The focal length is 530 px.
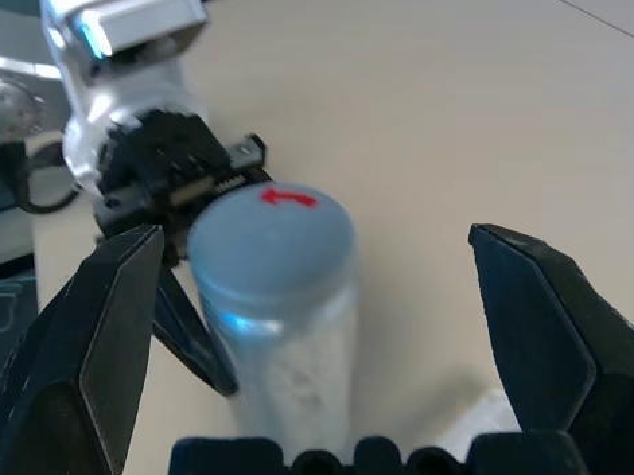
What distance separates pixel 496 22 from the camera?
0.649 m

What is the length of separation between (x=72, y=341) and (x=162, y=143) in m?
0.121

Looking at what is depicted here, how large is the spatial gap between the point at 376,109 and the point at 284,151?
0.108 meters

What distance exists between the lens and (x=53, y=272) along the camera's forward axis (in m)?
0.410

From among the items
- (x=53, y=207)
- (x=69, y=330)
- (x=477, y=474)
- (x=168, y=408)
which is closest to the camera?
(x=477, y=474)

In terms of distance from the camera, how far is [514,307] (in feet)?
0.343

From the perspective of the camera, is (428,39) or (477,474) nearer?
(477,474)

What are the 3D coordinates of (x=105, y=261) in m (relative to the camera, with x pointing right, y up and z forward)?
(-0.042, -0.005, 0.102)

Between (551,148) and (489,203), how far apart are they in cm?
9.6

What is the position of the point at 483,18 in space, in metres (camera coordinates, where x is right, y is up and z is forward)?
(0.205, 0.270, 0.657)

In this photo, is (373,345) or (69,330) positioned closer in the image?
(69,330)

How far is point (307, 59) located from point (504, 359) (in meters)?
0.562

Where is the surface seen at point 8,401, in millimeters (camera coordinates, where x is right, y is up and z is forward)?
(-45, -24, 75)

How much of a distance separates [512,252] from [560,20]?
64.4 centimetres

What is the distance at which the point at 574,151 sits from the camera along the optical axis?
1.557ft

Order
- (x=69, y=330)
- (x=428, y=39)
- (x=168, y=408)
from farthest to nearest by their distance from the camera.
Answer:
(x=428, y=39) > (x=168, y=408) > (x=69, y=330)

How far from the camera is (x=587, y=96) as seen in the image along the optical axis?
0.530 m

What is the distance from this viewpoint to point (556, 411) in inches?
3.44

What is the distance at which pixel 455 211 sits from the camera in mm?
431

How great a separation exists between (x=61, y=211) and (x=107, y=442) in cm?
42.4

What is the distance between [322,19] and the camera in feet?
2.259

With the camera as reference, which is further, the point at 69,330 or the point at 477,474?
the point at 69,330

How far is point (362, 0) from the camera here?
71.9 cm
